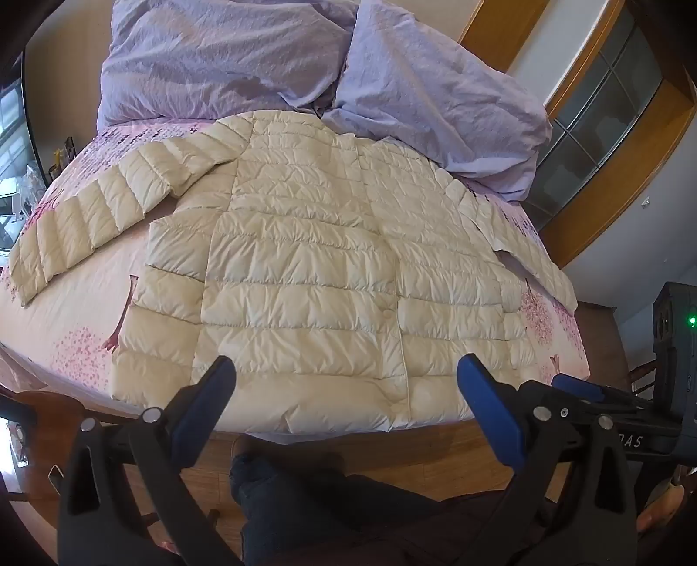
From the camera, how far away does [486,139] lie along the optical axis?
51.2cm

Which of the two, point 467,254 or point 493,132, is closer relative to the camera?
point 467,254

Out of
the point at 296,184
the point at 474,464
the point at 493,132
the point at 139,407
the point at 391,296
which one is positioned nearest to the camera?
the point at 139,407

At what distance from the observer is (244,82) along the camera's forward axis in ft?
1.304

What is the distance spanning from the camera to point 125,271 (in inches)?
9.28

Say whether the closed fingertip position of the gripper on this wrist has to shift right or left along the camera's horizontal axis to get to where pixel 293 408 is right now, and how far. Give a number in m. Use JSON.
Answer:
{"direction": "left", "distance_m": 0.043}

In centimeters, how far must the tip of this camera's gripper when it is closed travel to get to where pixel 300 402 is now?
9.8

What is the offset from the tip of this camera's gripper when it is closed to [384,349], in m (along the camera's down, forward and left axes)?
(0.031, 0.136, -0.037)

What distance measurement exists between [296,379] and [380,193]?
0.330m

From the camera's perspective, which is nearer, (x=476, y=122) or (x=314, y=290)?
(x=314, y=290)

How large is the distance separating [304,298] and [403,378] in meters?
0.126

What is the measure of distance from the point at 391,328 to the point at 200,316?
196 millimetres

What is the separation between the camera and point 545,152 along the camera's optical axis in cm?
97.1

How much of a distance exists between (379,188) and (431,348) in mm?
280

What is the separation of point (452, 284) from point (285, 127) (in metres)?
0.390

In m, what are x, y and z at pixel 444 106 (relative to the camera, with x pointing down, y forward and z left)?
(-0.378, 0.451, -0.206)

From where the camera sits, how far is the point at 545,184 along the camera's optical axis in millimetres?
1163

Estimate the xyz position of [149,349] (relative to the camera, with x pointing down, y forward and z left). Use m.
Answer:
(0.059, 0.190, 0.180)

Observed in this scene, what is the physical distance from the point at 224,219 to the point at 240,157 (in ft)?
0.545

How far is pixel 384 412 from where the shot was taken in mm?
212

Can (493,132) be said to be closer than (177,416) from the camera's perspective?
No

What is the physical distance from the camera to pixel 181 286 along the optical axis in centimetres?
22.7

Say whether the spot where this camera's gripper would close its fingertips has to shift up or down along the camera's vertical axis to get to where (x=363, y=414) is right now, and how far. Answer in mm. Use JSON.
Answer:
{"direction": "down", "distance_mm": 74}

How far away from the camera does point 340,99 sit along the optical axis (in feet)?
1.526

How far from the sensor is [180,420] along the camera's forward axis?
0.062m

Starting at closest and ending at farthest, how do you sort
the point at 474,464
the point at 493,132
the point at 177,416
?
the point at 177,416
the point at 493,132
the point at 474,464

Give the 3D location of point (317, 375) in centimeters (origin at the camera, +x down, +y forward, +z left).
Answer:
(8.0, 22.7, 2.7)
